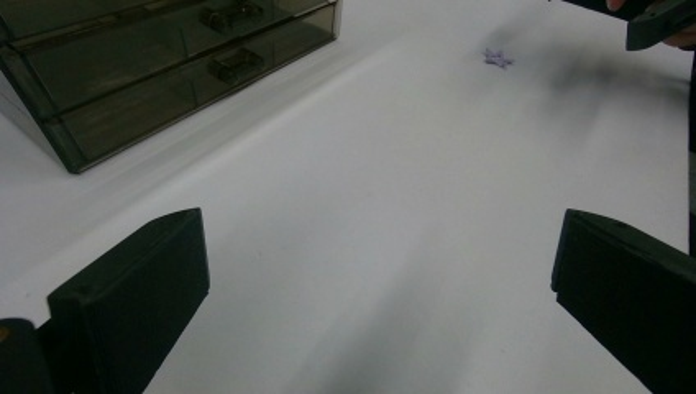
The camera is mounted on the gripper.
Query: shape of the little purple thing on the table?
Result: Roughly star-shaped
Query: Please tell me the depth of point (209, 15) as seen from the camera. Give it in inches.
Result: 8.1
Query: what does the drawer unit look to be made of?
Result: Dark translucent plastic
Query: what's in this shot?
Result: A wrist-camera view of a white surface with a dark see-through drawer unit at upper left, a small purple item further back, and black gripper jaws at both sides.
